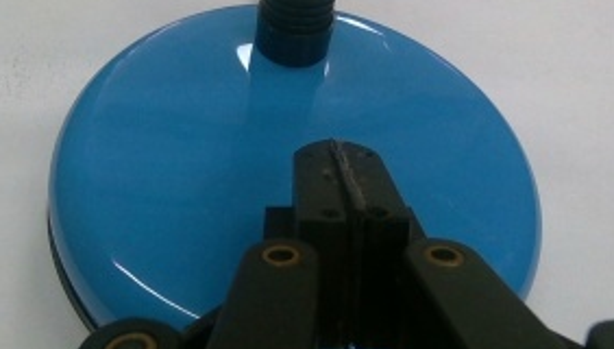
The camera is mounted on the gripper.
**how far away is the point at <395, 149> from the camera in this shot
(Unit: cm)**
13.5

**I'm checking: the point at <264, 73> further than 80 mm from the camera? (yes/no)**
Yes

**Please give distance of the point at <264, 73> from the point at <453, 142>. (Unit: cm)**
6.1

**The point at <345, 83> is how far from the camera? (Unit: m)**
0.150

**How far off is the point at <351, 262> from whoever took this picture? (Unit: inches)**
3.1

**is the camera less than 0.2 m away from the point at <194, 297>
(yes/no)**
Yes

